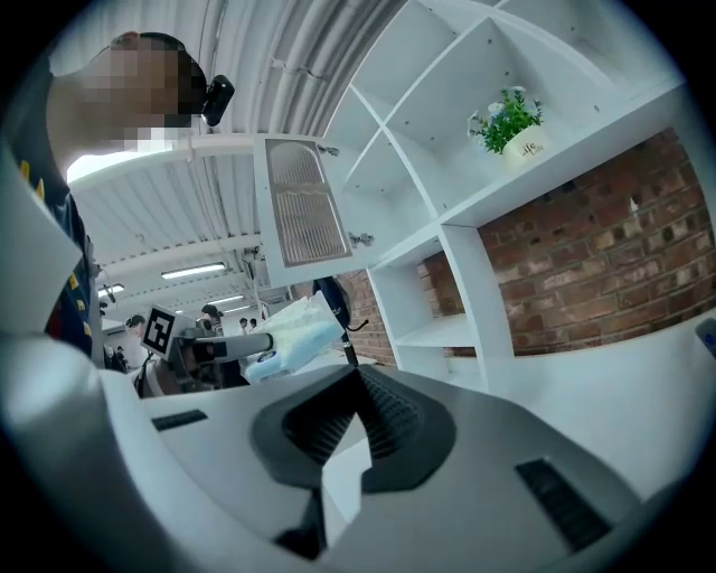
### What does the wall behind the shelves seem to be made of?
Reddish-brown brick

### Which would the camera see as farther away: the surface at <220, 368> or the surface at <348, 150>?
the surface at <348, 150>

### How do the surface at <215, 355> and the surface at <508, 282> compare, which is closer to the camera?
the surface at <215, 355>

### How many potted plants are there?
One potted plant

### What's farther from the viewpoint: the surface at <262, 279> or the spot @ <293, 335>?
the surface at <262, 279>

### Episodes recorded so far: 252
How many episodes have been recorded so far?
So far, 252 episodes have been recorded.

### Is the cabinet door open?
Yes, the cabinet door is open.

